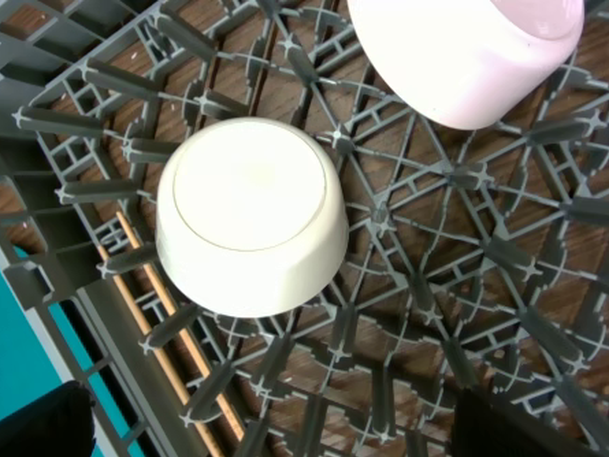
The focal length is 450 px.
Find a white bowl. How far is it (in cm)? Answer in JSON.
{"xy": [252, 223], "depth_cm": 22.4}
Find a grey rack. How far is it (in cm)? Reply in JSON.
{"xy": [54, 116], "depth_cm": 28.9}
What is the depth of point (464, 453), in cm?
8.9
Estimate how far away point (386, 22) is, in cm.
19.5
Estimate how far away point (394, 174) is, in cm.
29.7
